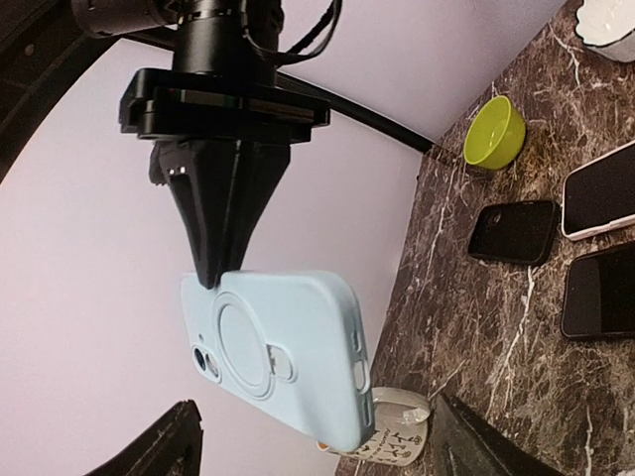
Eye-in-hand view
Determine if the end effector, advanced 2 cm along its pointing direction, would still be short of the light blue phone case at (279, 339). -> yes
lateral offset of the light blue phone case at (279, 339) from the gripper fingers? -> Roughly 1.5 cm left.
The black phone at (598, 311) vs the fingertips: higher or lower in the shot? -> In the shot, the black phone at (598, 311) appears higher than the fingertips.
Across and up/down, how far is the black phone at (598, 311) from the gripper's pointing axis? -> The sideways and vertical offset from the gripper's axis to the black phone at (598, 311) is 22.8 cm right and 4.7 cm down.
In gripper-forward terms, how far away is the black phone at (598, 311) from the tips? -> 9.7 cm.
